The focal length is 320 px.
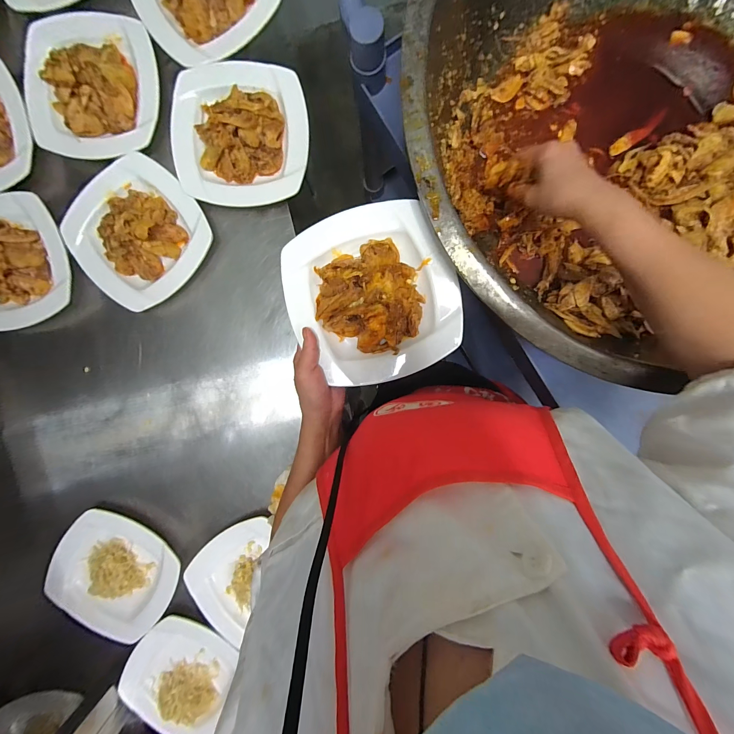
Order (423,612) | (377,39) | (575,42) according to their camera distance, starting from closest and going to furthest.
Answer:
1. (423,612)
2. (377,39)
3. (575,42)

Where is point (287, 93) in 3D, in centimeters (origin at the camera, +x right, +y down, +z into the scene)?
(-11.7, -39.9, 46.8)

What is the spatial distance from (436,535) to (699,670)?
119 millimetres

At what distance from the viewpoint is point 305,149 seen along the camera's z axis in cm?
48.3

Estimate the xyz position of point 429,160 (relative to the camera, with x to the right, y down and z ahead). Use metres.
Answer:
(0.063, -0.209, 0.325)

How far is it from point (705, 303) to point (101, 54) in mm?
801

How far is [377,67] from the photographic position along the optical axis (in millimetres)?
433

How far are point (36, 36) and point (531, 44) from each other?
684mm

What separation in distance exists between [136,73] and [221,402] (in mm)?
509

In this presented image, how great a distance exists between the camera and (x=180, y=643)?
1.924 ft

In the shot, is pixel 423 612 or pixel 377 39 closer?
pixel 423 612

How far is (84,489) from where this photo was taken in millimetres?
550

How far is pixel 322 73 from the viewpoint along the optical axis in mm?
1103

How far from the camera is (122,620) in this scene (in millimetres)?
534

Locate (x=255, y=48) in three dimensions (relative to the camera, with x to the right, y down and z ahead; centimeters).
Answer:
(-34.5, -98.1, 98.7)

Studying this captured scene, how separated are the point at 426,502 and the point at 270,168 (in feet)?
1.719

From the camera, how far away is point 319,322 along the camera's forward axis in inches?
15.96

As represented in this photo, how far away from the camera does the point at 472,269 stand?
337 millimetres

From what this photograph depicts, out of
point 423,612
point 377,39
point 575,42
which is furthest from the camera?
point 575,42

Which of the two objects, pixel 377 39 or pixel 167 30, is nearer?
pixel 377 39

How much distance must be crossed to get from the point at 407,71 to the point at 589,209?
227 mm

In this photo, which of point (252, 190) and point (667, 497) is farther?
point (252, 190)

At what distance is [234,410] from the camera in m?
0.535
